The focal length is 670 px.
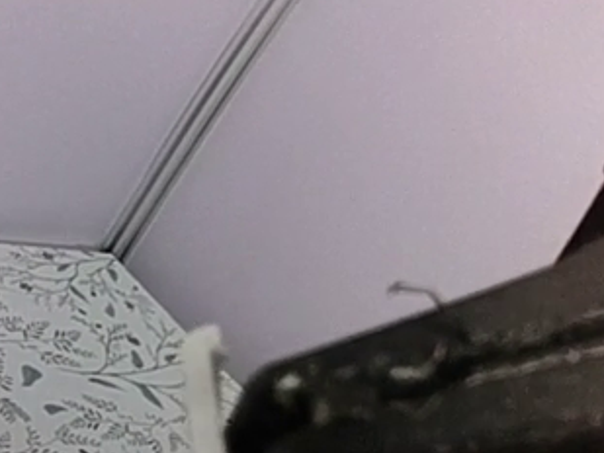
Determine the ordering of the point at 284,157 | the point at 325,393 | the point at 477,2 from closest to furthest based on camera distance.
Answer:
1. the point at 325,393
2. the point at 477,2
3. the point at 284,157

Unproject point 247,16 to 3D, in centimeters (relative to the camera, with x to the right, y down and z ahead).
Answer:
(-6.4, -26.5, 81.1)

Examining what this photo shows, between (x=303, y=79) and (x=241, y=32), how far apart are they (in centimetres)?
10.2

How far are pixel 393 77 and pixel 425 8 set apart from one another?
9.2 centimetres

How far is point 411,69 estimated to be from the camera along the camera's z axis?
0.754m

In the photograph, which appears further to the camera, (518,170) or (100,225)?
(100,225)

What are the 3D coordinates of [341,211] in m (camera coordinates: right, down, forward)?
(0.045, -0.017, 0.774)

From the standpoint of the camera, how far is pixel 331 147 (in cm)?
78.7

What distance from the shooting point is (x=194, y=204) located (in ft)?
2.811

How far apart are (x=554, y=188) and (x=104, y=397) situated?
1.627ft

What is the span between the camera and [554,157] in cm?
67.9

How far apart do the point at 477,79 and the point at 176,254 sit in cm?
43.6

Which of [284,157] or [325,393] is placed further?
[284,157]

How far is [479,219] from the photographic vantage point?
2.316 ft

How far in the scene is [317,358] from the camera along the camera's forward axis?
0.048 m

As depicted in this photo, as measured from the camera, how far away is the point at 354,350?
49 millimetres

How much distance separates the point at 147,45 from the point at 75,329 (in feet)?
1.048

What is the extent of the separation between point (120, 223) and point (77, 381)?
35.0cm

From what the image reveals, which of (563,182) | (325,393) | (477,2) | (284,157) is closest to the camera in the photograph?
(325,393)

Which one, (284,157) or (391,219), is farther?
(284,157)

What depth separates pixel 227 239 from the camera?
830 mm

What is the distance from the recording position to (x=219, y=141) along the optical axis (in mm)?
851

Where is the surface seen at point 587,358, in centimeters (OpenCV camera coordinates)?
(2.2, 1.0, 4.8)
